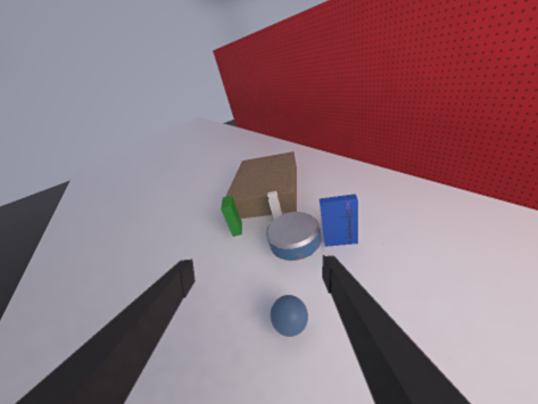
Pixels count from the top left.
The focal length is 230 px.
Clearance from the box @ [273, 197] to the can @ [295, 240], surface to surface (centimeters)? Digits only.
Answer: 2
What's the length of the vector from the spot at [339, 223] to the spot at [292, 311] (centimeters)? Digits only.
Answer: 14
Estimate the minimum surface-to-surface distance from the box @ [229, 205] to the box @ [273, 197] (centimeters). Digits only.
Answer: 6
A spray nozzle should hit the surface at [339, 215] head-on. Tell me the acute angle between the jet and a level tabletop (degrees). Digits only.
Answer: 0
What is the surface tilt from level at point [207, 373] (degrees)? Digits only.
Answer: 0
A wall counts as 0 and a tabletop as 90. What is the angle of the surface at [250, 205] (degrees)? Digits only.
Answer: 0
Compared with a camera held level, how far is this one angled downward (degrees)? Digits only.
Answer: 32
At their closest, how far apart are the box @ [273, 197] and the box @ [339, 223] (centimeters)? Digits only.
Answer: 9
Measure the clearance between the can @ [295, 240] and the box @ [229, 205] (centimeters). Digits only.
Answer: 6
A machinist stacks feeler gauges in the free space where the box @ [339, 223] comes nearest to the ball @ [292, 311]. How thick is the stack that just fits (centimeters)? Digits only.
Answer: 11
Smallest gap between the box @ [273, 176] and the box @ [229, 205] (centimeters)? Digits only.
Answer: 1
